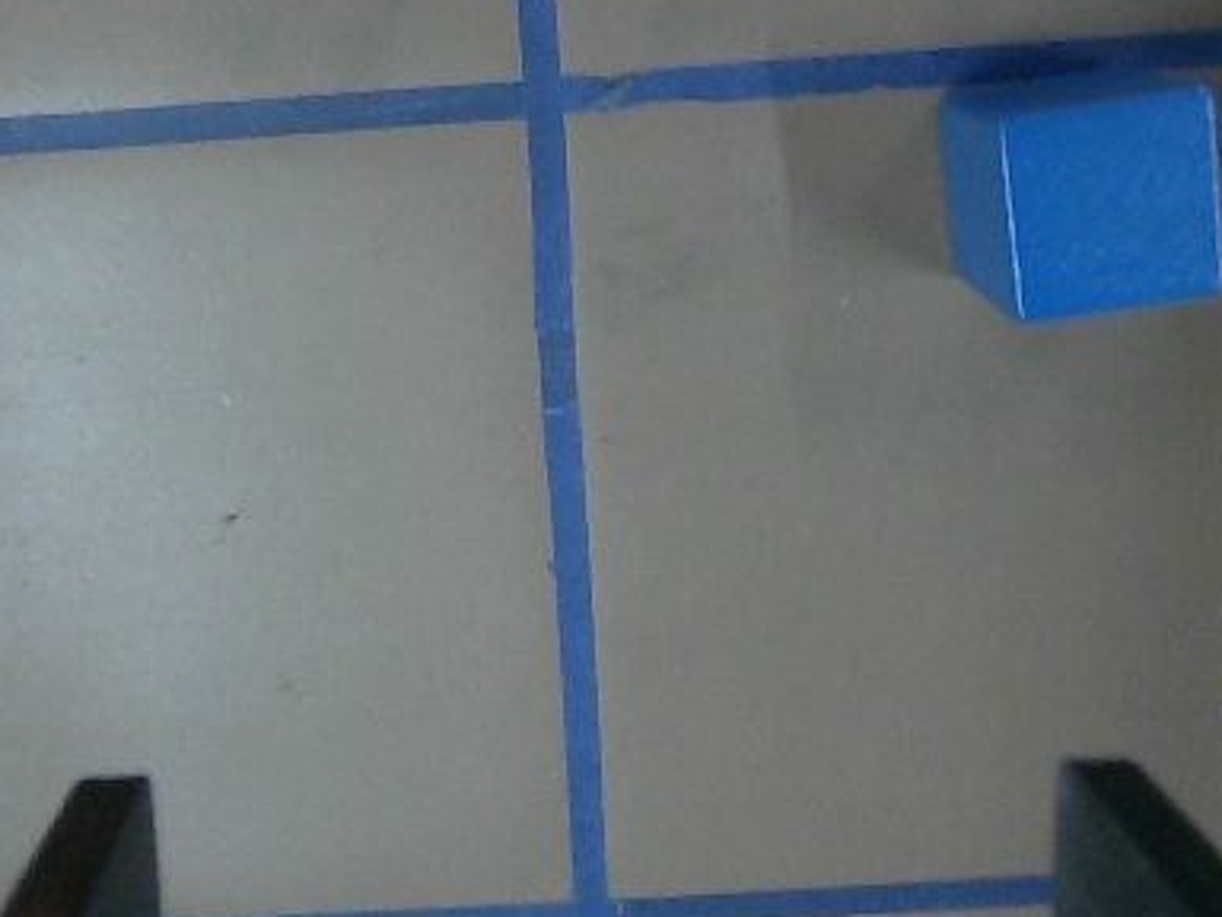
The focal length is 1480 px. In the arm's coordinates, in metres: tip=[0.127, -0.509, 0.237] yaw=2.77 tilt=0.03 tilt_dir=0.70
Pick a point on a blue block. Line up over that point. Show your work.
Blue block: at (1086, 179)
Spot straight below the gripper: (548, 355)
Error right in the picture ~ 0.121 m
Error up in the picture ~ 0.049 m
Picture right, in the arm's axes = (cos(yaw), sin(yaw)) = (cos(2.77), sin(2.77)) = (-0.932, 0.363)
Picture up, in the arm's axes = (-sin(yaw), cos(yaw)) = (-0.363, -0.932)
Move = error right * picture right + error up * picture up = 0.121 * (-0.932, 0.363) + 0.049 * (-0.363, -0.932) = (-0.131, -0.002) m
Goal = tip + move = (0.127, -0.509) + (-0.131, -0.002) = (-0.004, -0.511) m
Length of the move = sqrt((-0.131)**2 + (-0.002)**2) = 0.131 m
Lined up before moving (within 0.02 m)? 0.131 >= 0.02, so no
